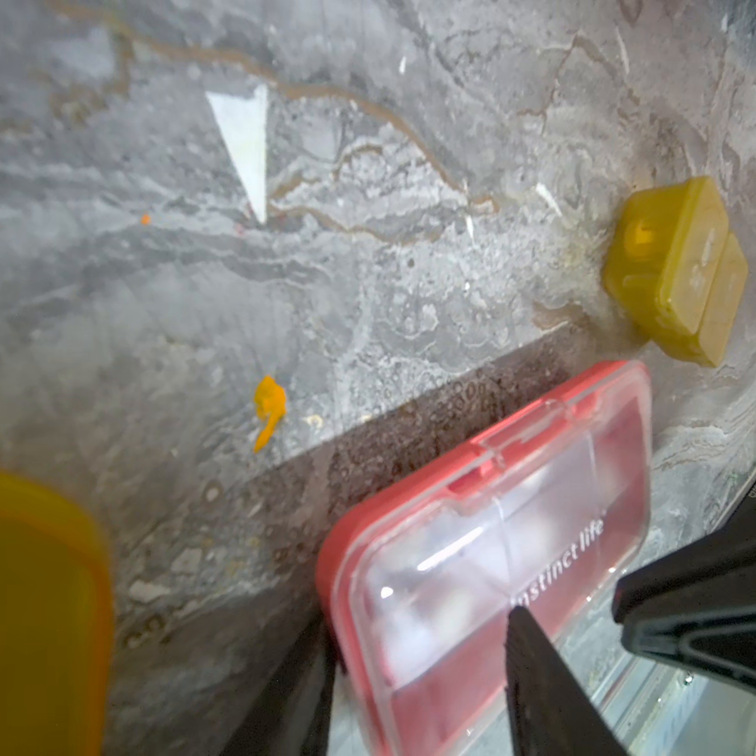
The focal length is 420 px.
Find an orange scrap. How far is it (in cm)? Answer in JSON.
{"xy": [269, 409], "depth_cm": 8.0}
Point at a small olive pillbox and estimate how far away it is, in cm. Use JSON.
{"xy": [676, 268], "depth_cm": 12.6}
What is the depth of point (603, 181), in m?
0.14
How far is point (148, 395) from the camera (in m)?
0.07
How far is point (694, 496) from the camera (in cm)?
23.8
